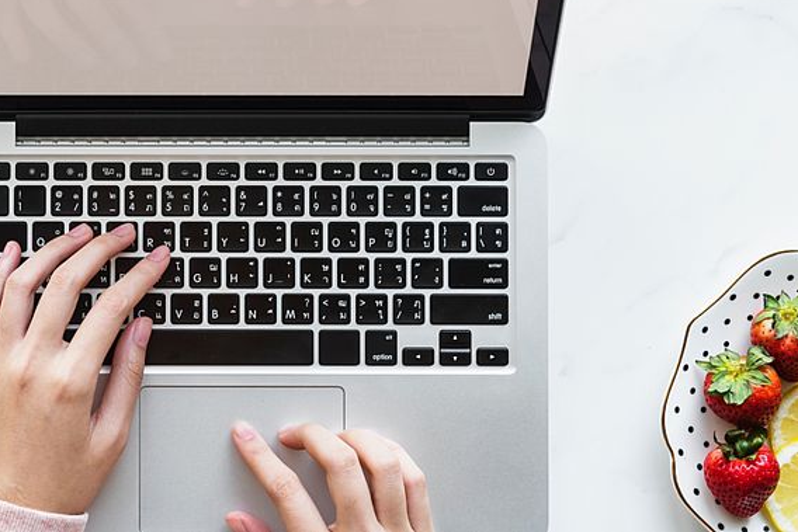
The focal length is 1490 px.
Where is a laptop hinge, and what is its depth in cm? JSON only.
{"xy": [243, 129], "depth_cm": 76.0}
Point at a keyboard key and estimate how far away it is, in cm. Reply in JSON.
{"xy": [231, 347], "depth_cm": 75.7}
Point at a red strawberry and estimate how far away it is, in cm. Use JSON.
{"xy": [742, 472], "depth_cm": 76.8}
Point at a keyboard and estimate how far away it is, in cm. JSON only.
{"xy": [283, 251], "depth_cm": 75.9}
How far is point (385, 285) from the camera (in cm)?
75.9
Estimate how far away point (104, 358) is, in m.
0.76
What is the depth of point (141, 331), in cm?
74.8
